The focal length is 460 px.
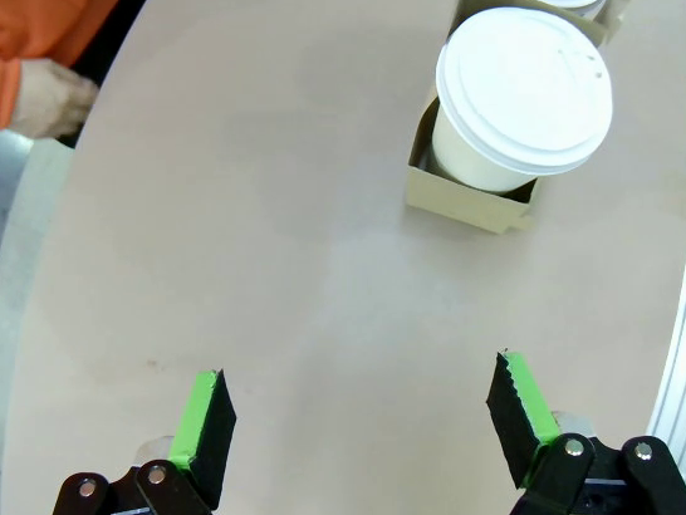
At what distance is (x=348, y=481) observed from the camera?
1.115 feet

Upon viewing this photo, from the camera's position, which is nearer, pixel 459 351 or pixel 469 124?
pixel 469 124

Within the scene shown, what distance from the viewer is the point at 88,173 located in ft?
1.351

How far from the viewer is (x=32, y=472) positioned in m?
0.375

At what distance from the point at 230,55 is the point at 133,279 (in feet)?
0.769

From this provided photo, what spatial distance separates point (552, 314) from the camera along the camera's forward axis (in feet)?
1.114

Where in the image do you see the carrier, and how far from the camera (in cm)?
[470,200], 29.3 cm

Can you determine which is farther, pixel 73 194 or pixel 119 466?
pixel 73 194

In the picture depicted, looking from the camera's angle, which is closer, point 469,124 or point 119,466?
point 469,124

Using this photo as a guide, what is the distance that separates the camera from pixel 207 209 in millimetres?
388

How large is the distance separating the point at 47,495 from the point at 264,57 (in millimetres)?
512

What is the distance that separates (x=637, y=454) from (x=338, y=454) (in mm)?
294

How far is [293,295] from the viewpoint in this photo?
0.368 metres

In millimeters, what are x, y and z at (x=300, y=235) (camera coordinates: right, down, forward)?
(-35, -18, 375)

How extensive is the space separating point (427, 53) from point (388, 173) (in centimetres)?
12.5

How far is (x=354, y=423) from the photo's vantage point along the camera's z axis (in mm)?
347

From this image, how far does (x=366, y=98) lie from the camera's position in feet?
1.263

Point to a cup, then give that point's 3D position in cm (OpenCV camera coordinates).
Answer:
(523, 93), at (7.9, -7.1, 18.0)

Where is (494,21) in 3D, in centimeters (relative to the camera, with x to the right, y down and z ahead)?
(7.0, -10.9, 18.4)
